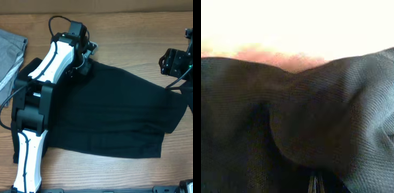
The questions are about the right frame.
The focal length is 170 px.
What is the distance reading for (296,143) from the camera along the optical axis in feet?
0.309

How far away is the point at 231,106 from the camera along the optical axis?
0.098 m

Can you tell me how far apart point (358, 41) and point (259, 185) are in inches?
3.76

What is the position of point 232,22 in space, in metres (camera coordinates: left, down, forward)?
(0.031, -0.036, 0.087)

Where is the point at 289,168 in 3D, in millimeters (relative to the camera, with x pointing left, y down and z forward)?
(4, 41, 99)

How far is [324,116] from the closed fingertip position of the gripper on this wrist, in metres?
0.024

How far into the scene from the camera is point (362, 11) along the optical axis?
0.086 metres

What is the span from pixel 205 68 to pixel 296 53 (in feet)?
0.166

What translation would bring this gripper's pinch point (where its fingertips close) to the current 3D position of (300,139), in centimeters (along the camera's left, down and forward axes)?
(0.8, -1.1, -0.1)

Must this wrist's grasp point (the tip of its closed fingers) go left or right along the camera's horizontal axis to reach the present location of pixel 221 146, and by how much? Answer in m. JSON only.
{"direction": "left", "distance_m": 0.052}

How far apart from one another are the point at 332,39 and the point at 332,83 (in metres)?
0.023

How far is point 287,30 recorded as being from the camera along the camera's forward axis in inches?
3.46

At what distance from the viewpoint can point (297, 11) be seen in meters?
0.086

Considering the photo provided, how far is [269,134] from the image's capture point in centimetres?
10.0

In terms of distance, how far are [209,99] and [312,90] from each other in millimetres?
57

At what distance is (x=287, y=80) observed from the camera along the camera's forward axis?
0.098 m

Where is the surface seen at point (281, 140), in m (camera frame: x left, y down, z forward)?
(0.008, 0.024, 0.097)

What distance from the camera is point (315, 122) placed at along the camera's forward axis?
0.307ft

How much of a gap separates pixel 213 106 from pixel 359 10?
93 millimetres

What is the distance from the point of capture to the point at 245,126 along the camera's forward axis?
100 mm

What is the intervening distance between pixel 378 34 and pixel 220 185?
0.120 meters
